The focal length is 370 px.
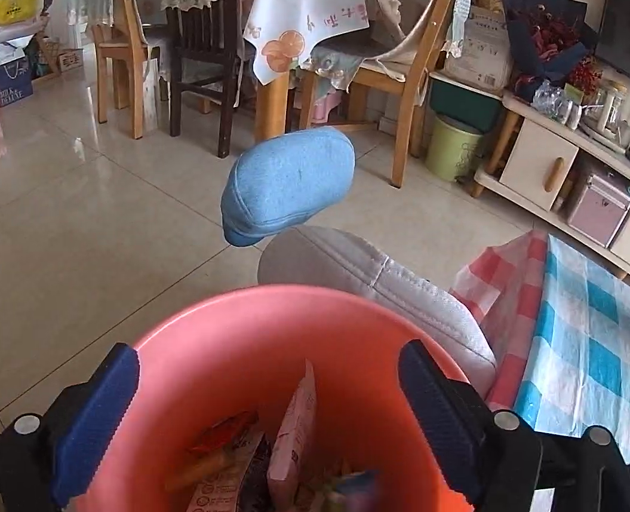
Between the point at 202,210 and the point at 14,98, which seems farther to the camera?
the point at 14,98

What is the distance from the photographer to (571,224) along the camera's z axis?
1157 millimetres

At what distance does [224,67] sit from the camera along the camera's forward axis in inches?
44.43

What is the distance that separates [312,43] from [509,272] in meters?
0.950

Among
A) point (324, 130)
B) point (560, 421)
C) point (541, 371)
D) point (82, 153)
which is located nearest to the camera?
point (560, 421)

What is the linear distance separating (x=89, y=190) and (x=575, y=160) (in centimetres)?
180.1

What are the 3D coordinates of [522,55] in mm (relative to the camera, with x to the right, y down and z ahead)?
(804, -731, 1065)

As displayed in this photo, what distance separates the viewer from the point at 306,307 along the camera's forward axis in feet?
0.759

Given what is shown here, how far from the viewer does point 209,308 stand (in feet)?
0.687

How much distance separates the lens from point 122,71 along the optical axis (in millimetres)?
1487

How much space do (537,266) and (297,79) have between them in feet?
4.145

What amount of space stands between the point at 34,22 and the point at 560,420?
320.7 centimetres

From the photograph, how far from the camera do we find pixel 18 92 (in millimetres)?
1788

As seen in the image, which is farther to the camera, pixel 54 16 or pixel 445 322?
pixel 54 16

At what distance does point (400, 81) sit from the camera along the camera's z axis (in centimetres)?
112.5

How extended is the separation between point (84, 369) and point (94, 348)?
0.190 ft

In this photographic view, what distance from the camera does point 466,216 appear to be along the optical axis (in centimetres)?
130.7

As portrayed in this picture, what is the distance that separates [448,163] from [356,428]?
1.376 metres

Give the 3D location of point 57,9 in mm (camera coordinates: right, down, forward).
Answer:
(-2033, -2036, 1937)

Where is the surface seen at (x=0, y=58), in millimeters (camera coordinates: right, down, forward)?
(-2129, -1390, 1557)

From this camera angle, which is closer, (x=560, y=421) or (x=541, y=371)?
(x=560, y=421)

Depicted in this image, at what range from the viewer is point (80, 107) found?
5.511ft

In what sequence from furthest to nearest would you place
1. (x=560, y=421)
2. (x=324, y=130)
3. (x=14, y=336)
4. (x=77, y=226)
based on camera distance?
1. (x=77, y=226)
2. (x=14, y=336)
3. (x=324, y=130)
4. (x=560, y=421)
